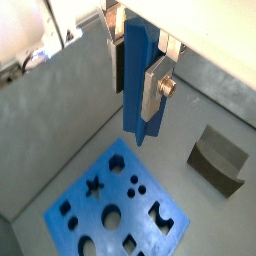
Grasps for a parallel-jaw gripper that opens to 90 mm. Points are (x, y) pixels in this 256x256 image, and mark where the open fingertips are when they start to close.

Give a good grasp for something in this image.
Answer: [[200, 175], [209, 157]]

